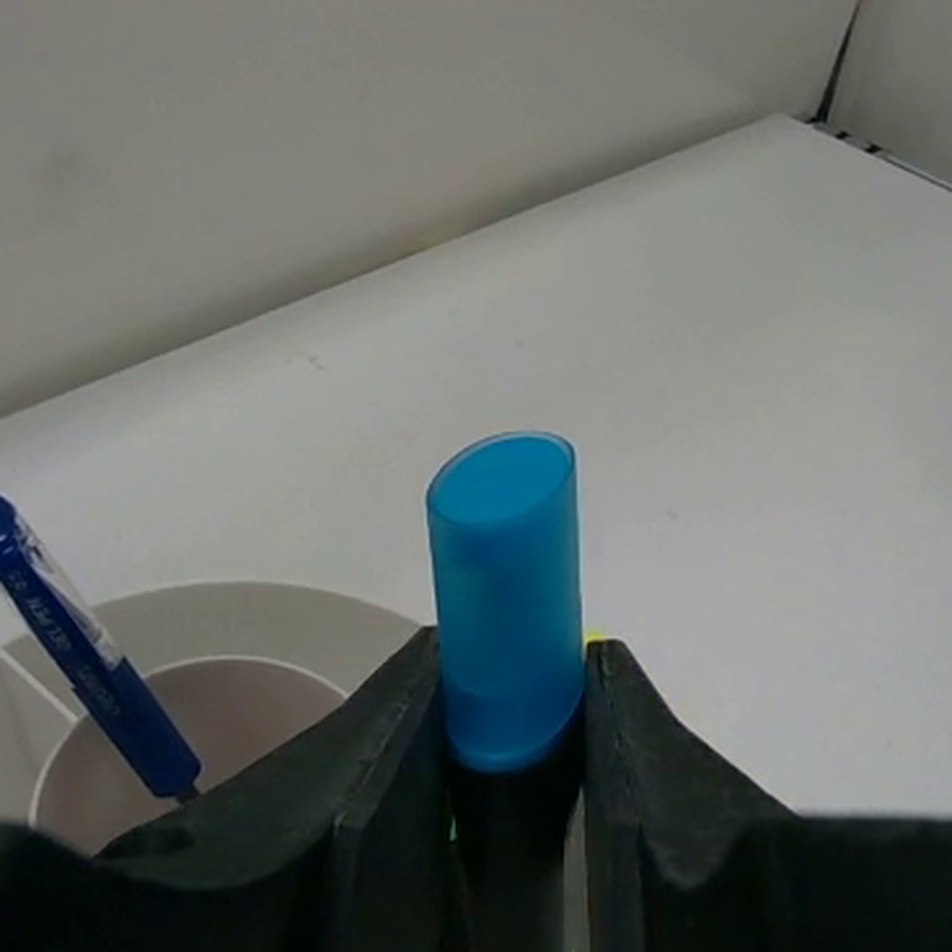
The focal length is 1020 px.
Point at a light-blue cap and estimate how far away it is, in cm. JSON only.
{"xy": [503, 526], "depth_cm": 10.3}
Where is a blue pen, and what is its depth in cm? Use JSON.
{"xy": [107, 681], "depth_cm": 17.1}
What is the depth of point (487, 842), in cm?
12.1
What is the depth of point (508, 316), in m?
0.517
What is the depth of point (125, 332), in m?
0.430
